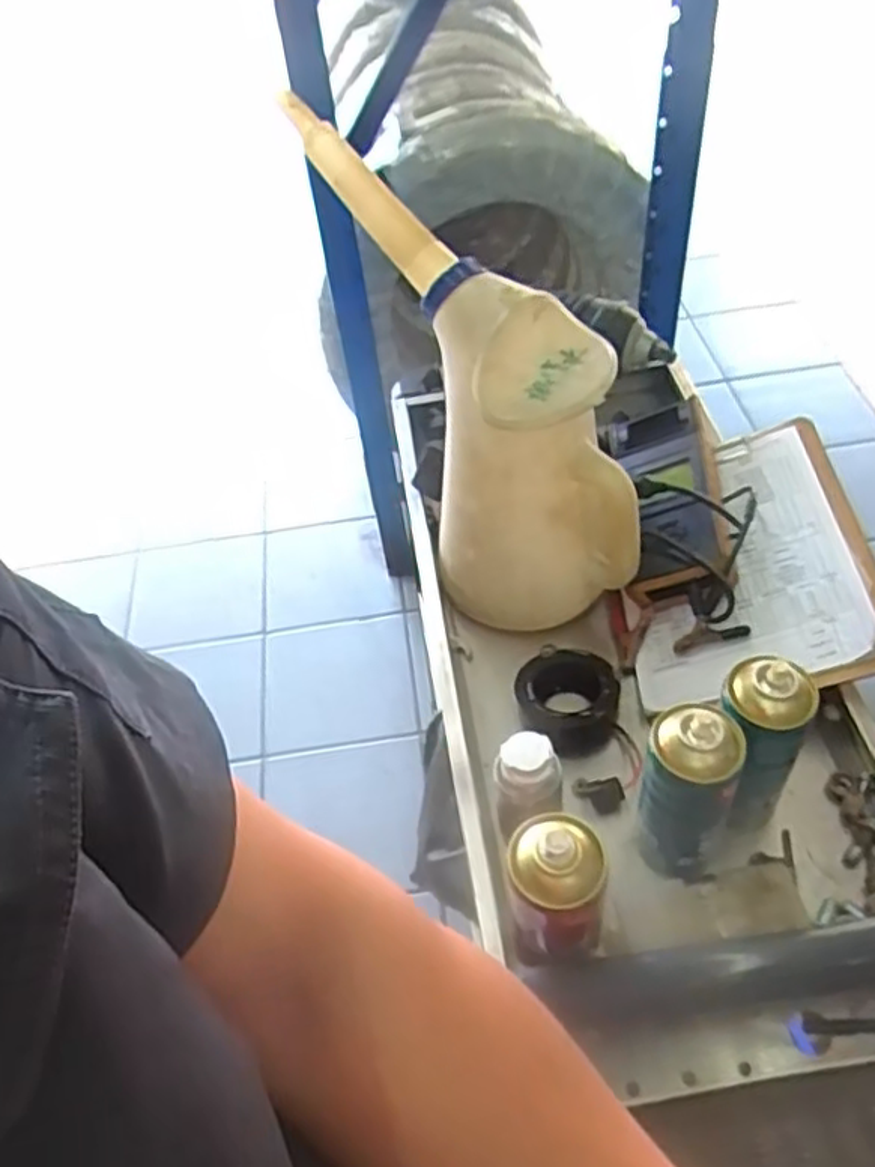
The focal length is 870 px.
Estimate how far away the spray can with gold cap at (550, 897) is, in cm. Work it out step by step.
Opposite edges: (556, 812), (555, 961)
True span ≈ 9.9 cm
Apparent span = √((556 − 555)² + (961 − 812)²) = 149 px
Distance from the camera = focal length × true span ÷ apparent span = 870 × 9.9 ÷ 149 = 57.8 cm
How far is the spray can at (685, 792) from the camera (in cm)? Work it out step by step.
Opposite edges: (708, 705), (668, 877)
True span ≈ 12.8 cm
Apparent span = √((708 − 668)² + (877 − 705)²) = 177 px
Distance from the camera = focal length × true span ÷ apparent span = 870 × 12.8 ÷ 177 = 62.9 cm
